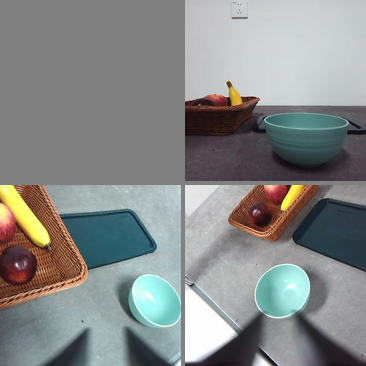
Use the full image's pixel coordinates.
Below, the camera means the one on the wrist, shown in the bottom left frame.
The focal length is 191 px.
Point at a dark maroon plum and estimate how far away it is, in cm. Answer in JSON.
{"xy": [17, 264], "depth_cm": 30.6}
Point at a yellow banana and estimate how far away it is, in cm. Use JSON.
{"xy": [24, 215], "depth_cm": 38.0}
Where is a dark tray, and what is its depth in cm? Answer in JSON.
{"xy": [104, 235], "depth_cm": 50.9}
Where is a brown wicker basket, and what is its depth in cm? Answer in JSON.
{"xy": [64, 248], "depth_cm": 38.5}
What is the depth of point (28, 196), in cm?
44.0
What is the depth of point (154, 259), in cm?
54.6
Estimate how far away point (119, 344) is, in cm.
38.4
